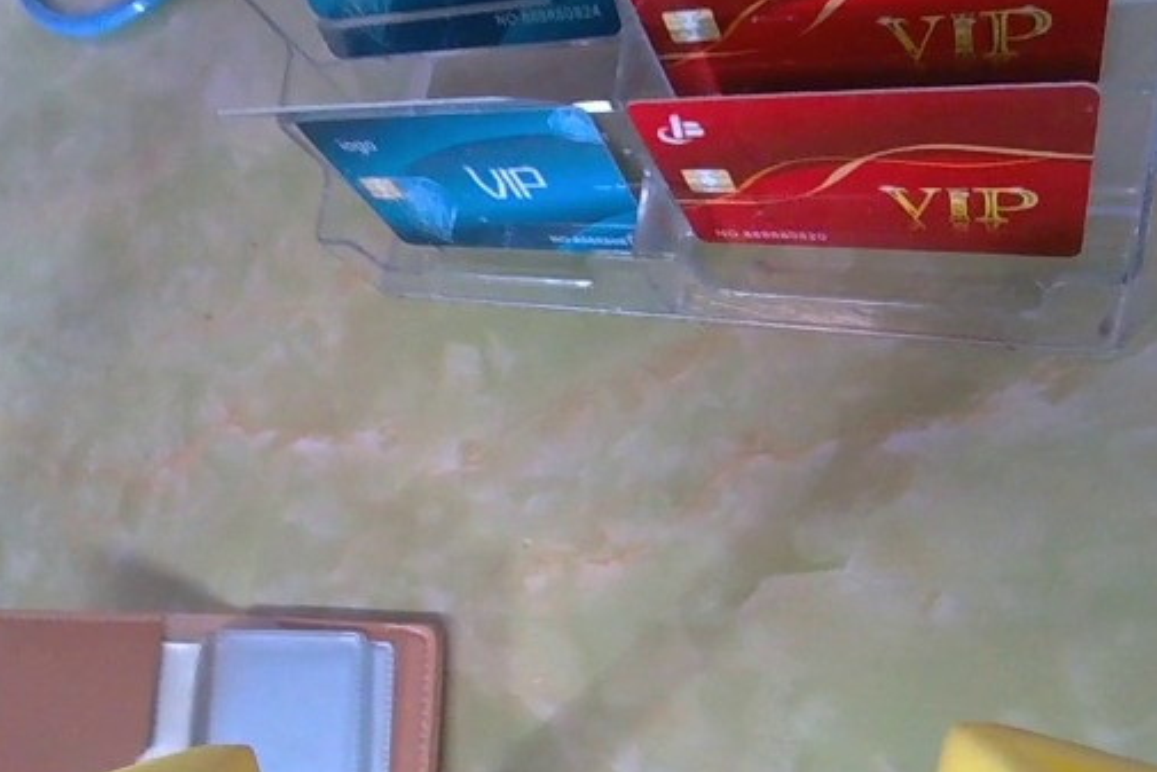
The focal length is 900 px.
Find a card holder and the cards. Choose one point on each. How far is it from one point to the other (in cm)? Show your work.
Card holder: pixel (63, 692), depth ≈ 27.8 cm
Cards: pixel (874, 106), depth ≈ 16.0 cm
Difference across the image ≈ 25.8 cm
Depth difference = 27.8 - 16.0 = 11.8 cm
Straight-line distance = sqrt(difference across the image^2 + depth difference^2) = sqrt(25.8^2 + 11.8^2) = 28.4 cm
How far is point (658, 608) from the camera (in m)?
0.22
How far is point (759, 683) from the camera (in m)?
0.20
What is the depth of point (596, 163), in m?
0.20
